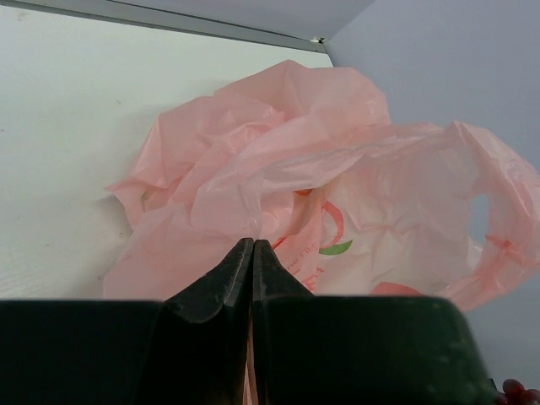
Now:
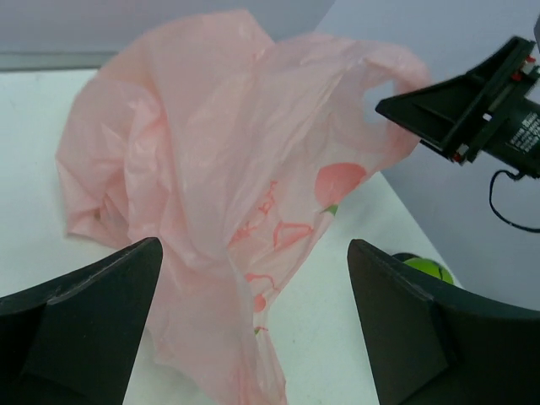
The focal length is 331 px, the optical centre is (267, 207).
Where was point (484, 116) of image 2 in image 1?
moved
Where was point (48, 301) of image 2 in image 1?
on the gripper
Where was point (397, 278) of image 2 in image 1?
on the gripper
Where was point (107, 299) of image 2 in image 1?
on the gripper
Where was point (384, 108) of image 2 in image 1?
moved
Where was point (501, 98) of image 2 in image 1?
moved
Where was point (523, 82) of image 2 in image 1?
moved
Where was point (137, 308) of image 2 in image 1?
on the gripper
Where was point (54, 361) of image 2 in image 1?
on the gripper
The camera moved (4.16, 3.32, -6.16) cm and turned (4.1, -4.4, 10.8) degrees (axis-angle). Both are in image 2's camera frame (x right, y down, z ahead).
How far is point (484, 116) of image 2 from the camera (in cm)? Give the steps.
Same point in image 1: it moved, so can't triangulate
Depth ~ 29.3 cm
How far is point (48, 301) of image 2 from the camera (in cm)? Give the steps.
Same point in image 1: it moves with the camera, so can't triangulate
Depth ~ 7.7 cm
